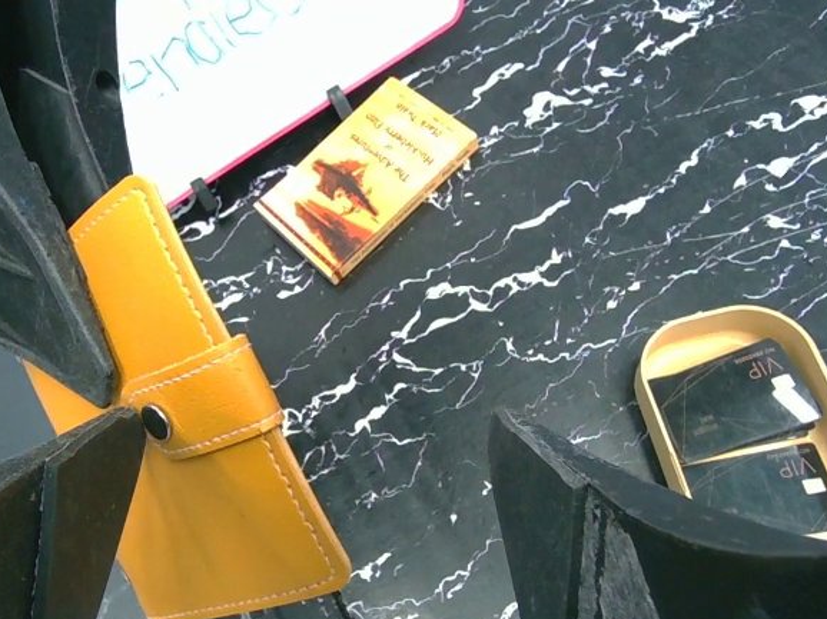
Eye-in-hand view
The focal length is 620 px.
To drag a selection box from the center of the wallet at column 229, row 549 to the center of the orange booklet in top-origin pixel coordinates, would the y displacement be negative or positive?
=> negative
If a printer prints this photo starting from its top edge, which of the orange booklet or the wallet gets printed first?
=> the orange booklet
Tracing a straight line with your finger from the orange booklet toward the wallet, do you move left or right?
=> left
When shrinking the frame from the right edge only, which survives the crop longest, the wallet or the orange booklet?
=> the wallet
